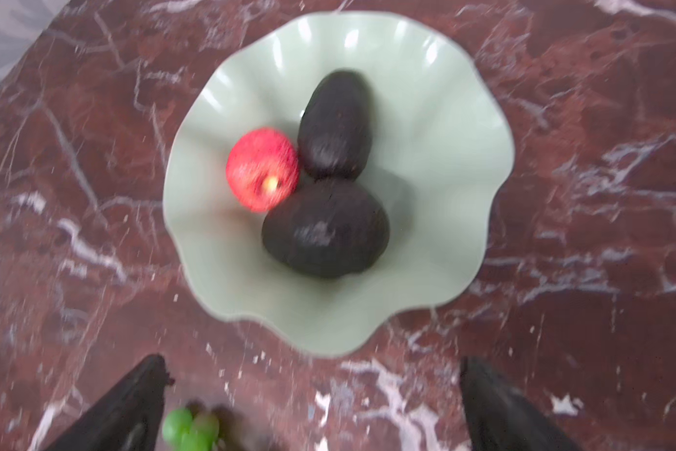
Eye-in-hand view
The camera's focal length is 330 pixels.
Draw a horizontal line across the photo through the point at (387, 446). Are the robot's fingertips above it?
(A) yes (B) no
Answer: A
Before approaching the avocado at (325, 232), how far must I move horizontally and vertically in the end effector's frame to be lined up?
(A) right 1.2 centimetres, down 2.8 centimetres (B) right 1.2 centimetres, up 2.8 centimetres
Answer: A
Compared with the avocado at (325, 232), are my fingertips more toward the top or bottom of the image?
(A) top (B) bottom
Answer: B
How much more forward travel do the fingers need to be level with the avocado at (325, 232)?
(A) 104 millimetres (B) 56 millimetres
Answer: A
